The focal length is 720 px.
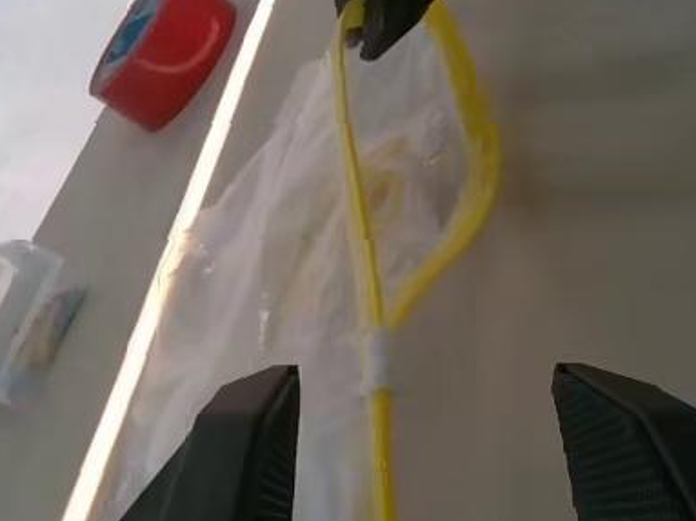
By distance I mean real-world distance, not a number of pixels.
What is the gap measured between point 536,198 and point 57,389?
12.68 inches

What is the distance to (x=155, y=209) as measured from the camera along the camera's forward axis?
1.431ft

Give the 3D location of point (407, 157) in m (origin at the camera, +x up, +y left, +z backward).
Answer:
(0.032, -0.019, -0.232)

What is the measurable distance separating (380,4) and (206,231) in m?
0.184

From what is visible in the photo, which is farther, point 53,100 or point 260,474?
point 53,100

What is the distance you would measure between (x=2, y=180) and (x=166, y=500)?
83.0 cm

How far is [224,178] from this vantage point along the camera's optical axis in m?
0.373

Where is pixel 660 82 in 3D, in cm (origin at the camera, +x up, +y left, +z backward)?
(4.2, -7.4, -17.4)

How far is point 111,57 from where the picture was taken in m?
0.523

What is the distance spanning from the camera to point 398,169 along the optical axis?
0.231m

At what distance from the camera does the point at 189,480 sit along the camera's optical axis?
68 mm

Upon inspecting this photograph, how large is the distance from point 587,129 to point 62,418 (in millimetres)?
310

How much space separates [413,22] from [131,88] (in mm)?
338

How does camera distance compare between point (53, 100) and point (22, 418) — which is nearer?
point (22, 418)

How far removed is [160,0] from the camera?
1.585 feet

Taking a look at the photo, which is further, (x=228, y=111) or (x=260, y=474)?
(x=228, y=111)

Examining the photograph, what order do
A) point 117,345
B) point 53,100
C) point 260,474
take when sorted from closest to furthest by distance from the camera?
point 260,474
point 117,345
point 53,100

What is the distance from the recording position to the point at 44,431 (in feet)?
1.283

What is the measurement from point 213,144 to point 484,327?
274mm

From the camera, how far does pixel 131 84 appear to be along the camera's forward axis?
1.601ft

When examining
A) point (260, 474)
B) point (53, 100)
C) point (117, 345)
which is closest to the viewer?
point (260, 474)

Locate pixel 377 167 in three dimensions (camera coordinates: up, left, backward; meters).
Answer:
(0.030, -0.009, -0.239)

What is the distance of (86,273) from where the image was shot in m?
0.475
